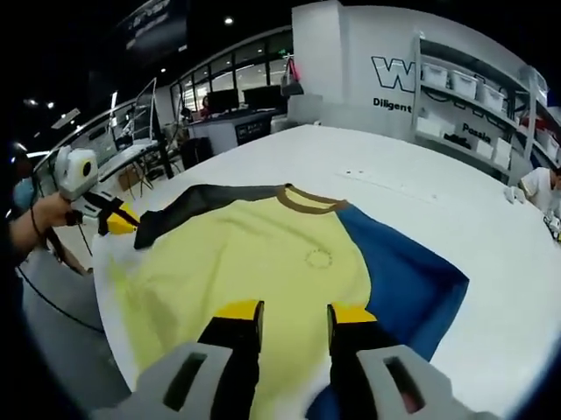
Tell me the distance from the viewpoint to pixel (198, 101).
408.1 centimeters
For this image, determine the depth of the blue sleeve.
20.1 centimeters
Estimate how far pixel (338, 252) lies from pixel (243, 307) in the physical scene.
16.9 centimeters
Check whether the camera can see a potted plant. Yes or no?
no
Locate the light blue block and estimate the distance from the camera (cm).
light blue block not found
